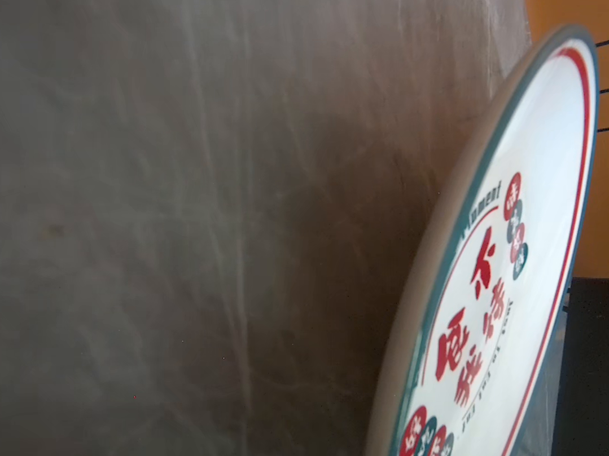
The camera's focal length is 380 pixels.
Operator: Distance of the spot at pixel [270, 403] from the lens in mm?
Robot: 97 mm
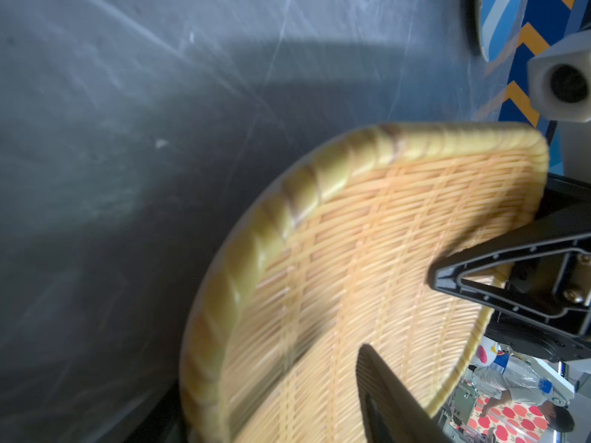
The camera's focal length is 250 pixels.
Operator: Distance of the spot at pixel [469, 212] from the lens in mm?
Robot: 140 mm
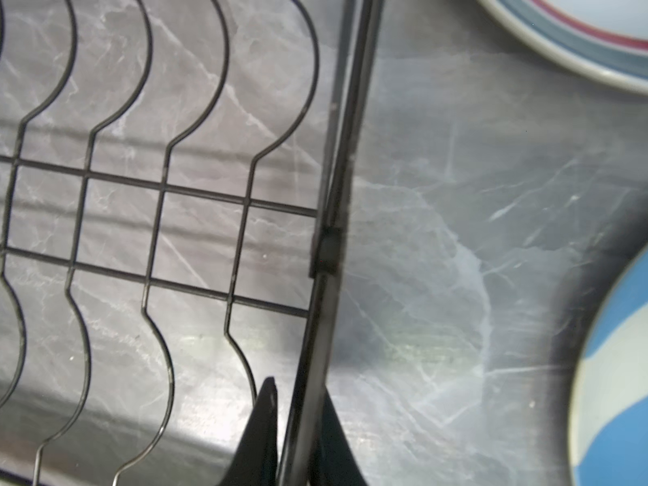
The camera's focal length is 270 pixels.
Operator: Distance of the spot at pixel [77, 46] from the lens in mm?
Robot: 125 mm
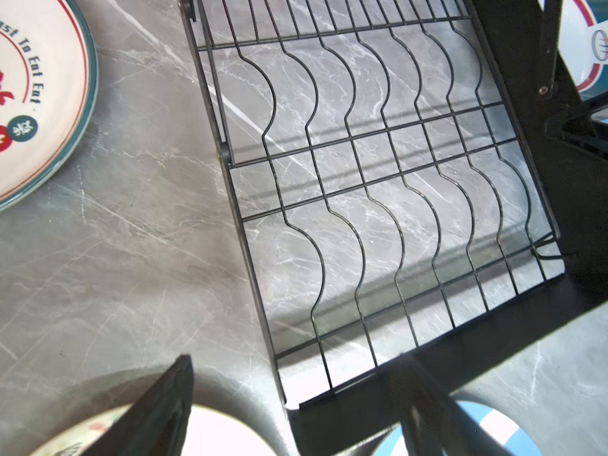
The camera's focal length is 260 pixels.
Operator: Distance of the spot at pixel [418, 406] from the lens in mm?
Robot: 85 mm
